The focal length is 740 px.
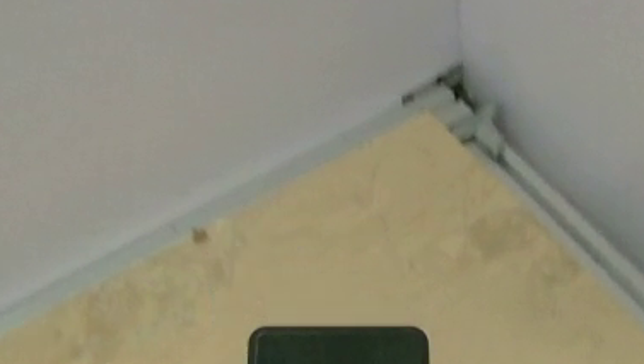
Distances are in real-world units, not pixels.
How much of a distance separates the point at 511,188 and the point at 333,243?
152 millimetres

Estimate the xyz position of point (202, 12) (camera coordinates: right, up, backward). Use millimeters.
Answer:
(-82, 115, -536)

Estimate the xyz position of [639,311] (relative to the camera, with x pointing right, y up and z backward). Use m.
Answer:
(0.221, -0.090, -0.499)

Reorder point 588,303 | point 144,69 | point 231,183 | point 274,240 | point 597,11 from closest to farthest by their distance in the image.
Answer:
1. point 597,11
2. point 588,303
3. point 144,69
4. point 274,240
5. point 231,183

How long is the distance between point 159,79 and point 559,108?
29.2cm

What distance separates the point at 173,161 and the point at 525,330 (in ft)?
0.987

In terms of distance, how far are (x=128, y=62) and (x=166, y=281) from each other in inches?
6.65

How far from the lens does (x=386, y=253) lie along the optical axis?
1.837 feet

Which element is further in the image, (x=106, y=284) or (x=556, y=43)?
(x=106, y=284)

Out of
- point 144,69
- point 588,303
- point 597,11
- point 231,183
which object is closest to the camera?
point 597,11

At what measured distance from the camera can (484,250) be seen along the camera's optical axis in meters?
0.543

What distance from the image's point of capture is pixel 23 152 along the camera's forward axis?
0.540m

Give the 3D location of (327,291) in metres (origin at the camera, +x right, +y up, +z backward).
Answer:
(0.004, -0.082, -0.548)

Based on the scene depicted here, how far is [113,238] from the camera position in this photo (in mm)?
619

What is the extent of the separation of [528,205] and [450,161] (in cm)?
7.3

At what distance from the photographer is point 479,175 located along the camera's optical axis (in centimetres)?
59.3

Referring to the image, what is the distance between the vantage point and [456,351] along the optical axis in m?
0.490

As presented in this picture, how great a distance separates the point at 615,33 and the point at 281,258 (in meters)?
0.285

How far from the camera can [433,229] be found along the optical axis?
566mm

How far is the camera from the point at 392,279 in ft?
1.779

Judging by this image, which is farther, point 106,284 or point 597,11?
point 106,284

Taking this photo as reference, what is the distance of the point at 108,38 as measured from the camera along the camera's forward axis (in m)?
0.519
